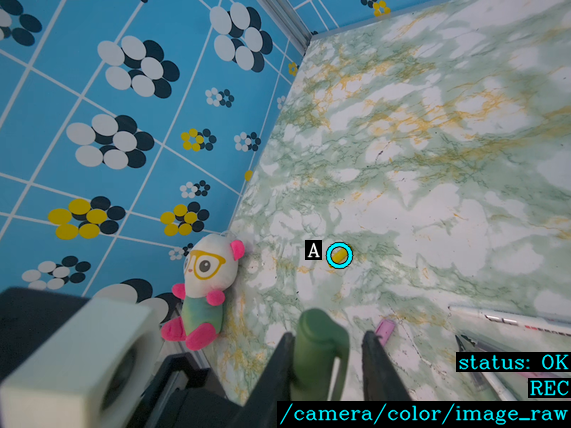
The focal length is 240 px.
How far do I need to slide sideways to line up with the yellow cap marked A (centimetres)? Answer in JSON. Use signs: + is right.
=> {"right_cm": 2.5}
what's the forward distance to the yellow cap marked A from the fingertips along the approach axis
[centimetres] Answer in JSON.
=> {"answer_cm": 21.8}
